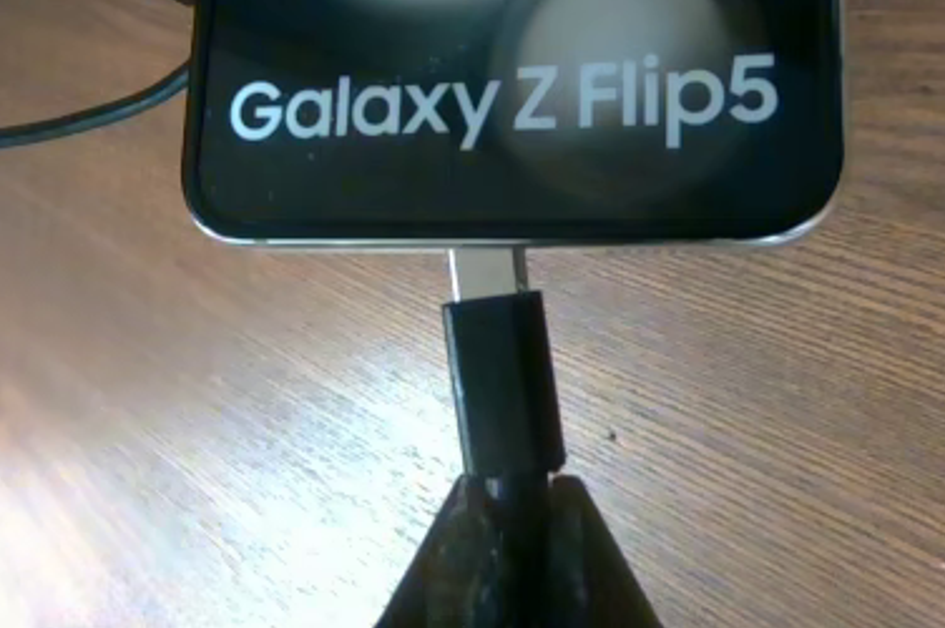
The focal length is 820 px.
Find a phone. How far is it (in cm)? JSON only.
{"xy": [518, 54], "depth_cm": 8.5}
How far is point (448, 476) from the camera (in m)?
0.242
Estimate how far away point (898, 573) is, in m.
0.163
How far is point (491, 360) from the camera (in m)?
0.097
